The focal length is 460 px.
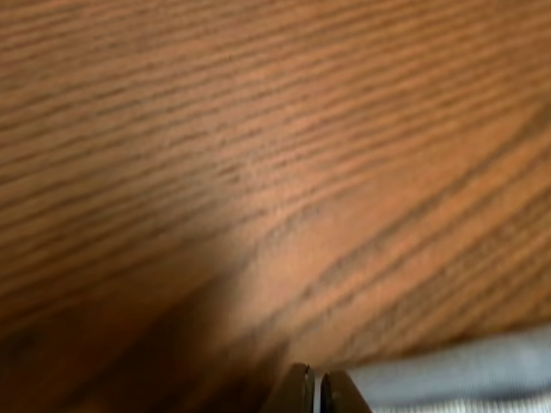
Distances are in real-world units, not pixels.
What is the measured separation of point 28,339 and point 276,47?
0.105m

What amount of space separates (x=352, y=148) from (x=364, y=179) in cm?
1.0

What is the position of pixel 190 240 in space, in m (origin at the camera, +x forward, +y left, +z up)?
(0.130, 0.023, -0.010)

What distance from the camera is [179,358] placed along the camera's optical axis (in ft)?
0.414

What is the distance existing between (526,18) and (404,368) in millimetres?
130

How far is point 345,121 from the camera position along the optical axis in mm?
142

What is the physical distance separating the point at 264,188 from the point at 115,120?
0.045 m

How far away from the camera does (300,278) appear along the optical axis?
13.4cm

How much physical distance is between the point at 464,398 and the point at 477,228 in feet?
0.178

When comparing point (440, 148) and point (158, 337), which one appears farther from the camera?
point (440, 148)

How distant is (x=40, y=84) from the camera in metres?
0.128

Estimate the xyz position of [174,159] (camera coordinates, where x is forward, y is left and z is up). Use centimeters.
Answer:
(13.2, 2.8, 1.3)

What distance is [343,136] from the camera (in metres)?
0.141

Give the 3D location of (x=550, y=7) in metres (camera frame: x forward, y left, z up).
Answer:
(0.161, -0.101, 0.074)

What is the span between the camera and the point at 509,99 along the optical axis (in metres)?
0.154

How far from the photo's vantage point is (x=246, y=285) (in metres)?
0.131

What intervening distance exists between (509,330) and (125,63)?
145 mm

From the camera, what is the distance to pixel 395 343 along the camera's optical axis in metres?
0.137

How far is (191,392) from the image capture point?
0.412 ft
